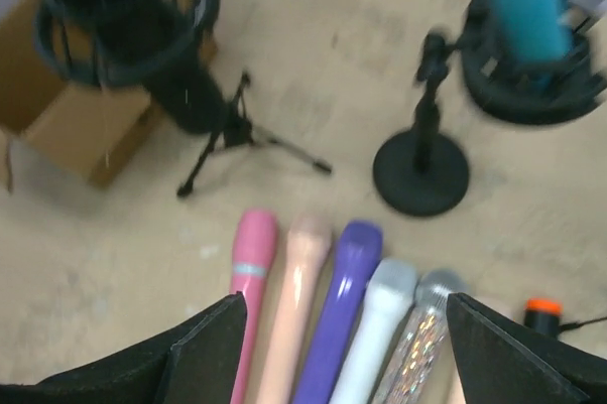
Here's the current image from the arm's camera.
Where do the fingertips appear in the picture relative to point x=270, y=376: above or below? Above.
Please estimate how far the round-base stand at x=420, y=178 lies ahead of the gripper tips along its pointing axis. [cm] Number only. 28.5
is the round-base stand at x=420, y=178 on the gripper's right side Yes.
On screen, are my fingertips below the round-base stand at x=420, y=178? Yes.
